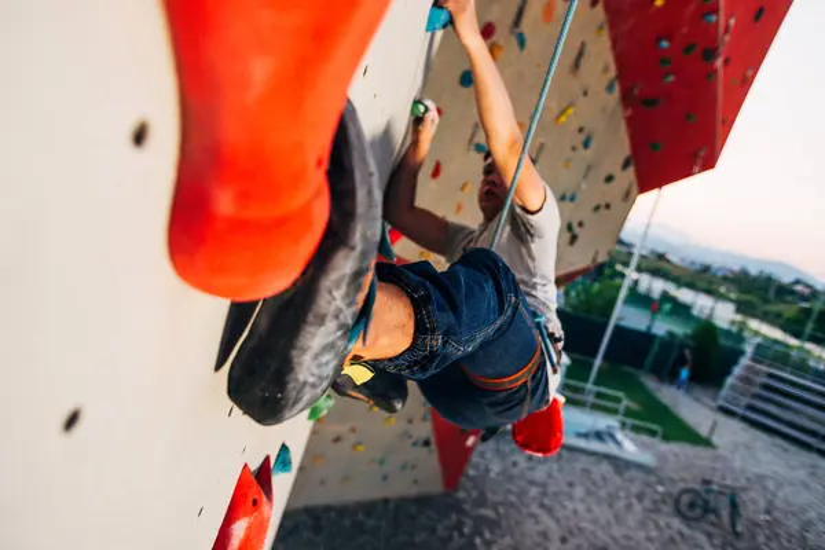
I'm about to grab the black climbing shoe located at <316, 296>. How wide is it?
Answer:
10.7 centimetres
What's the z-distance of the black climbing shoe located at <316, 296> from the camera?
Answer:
46.0 centimetres
